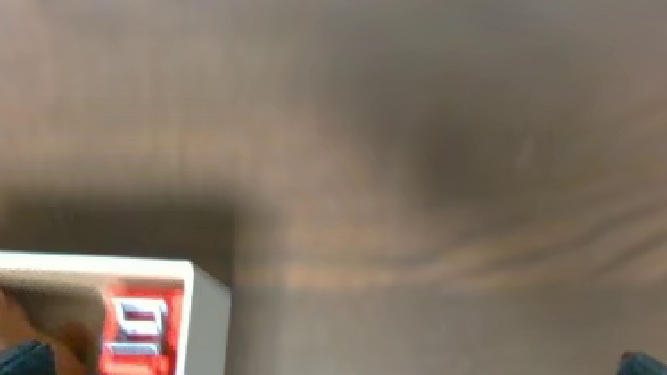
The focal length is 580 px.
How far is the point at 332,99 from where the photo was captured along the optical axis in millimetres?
415

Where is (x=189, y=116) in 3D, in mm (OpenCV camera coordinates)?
(-103, -50, 413)

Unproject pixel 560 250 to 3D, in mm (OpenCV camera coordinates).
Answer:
(147, 41, 375)

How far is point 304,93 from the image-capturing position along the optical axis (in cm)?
41.7

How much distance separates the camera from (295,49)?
42.8cm

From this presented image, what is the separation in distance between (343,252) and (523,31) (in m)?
0.213

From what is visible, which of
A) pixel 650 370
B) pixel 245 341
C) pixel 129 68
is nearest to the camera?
pixel 650 370

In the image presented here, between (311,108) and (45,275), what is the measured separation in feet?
0.669

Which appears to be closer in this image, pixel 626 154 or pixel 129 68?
pixel 626 154

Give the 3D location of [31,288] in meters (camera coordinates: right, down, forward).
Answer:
(-0.185, 0.062, 0.350)

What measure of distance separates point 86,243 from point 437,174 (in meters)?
0.241

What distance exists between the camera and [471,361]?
354 millimetres

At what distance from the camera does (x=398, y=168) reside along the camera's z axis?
1.301 ft

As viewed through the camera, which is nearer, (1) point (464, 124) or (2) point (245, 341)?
(2) point (245, 341)

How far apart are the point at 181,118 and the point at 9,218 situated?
13.4 cm

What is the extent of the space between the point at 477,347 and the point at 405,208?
9.8 centimetres

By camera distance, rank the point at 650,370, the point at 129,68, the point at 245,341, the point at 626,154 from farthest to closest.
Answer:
the point at 129,68, the point at 626,154, the point at 245,341, the point at 650,370

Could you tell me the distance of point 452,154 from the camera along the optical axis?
0.398 meters

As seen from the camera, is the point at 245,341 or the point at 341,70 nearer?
the point at 245,341

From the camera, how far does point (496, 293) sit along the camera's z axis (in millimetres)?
367

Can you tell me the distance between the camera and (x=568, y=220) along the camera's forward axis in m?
0.382

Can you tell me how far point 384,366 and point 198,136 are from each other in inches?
7.86

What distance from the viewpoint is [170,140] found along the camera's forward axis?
1.336 feet
